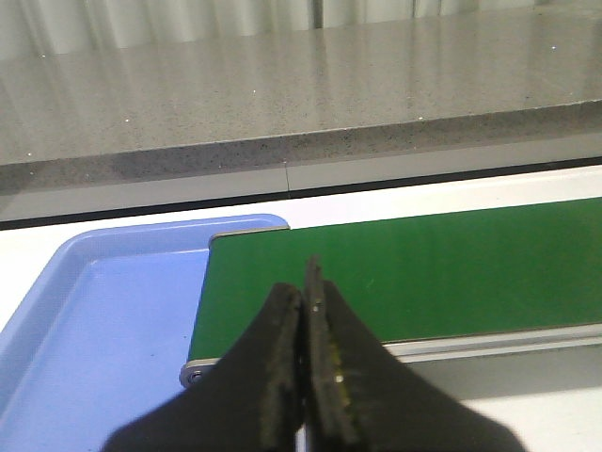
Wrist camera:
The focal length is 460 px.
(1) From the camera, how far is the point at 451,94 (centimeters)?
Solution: 65.7
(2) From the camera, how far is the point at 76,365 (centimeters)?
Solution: 41.6
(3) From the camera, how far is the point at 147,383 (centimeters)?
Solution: 39.4
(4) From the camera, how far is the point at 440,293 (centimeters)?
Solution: 36.1
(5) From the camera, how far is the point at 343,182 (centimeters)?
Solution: 63.9
